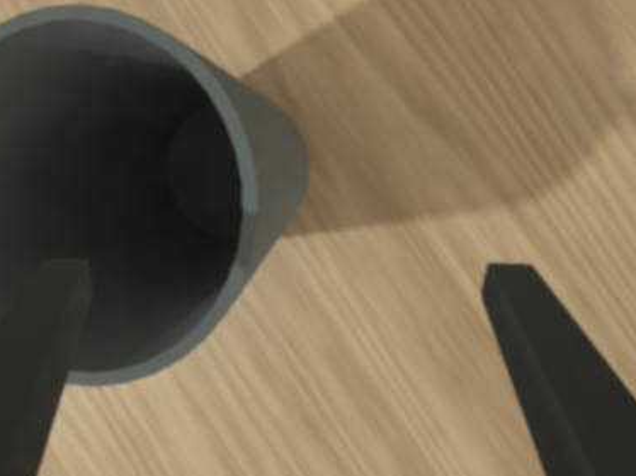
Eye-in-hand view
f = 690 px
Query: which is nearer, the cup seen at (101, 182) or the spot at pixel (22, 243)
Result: spot at pixel (22, 243)
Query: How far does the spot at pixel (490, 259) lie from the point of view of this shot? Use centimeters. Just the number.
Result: 23.5
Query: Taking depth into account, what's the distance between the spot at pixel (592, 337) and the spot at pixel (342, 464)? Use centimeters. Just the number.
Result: 9.8
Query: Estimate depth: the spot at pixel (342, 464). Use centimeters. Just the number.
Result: 25.7
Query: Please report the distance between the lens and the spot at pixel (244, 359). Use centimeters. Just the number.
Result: 25.7
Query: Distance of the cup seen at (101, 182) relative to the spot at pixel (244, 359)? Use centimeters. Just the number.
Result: 8.8
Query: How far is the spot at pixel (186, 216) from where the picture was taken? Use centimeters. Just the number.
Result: 24.8
